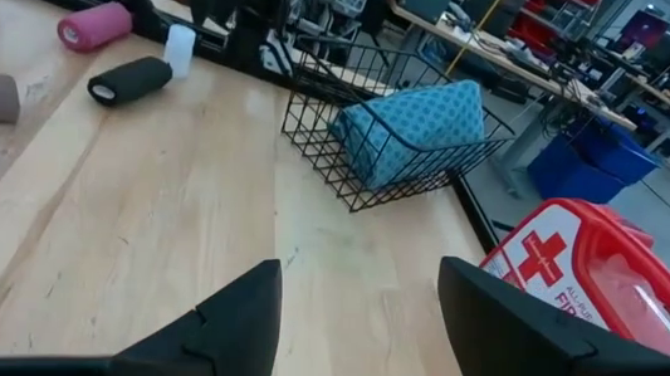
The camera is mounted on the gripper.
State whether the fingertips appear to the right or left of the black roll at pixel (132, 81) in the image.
Right.
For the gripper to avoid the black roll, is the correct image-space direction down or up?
Down.
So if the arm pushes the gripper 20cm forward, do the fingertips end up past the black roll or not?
Nope.
